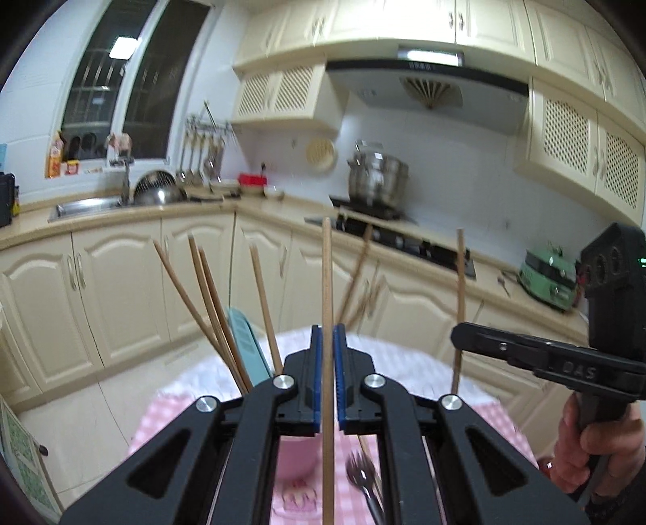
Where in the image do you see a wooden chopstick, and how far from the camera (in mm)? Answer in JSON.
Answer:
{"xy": [327, 275], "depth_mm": 148}

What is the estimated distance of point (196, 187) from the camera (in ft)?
4.92

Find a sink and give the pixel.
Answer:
(85,206)

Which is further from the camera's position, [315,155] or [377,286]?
[315,155]

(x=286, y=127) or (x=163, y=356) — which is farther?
(x=286, y=127)

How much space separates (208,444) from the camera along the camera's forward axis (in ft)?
0.17

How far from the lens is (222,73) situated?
1248 mm

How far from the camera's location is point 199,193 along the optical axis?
1378mm

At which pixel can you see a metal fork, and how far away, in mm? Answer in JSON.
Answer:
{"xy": [361, 481], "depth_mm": 203}

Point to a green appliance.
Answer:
[547, 279]

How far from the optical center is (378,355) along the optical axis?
440 millimetres

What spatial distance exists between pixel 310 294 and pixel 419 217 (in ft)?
2.48

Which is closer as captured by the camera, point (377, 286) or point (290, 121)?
point (377, 286)

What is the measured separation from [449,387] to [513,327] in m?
0.51

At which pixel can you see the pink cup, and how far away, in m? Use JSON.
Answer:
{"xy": [297, 456], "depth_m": 0.173}

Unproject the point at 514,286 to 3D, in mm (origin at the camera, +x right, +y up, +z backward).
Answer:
(794, -70, -819)

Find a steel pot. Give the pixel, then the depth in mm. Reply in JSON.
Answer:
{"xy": [376, 182], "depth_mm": 1041}

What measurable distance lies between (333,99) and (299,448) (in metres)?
1.59

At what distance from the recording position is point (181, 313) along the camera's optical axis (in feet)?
3.78

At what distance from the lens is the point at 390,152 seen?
131.5cm

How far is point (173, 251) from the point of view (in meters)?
1.00

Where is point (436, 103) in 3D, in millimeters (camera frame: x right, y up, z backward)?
(541, 814, -925)

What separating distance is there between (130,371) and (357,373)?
1.39 meters
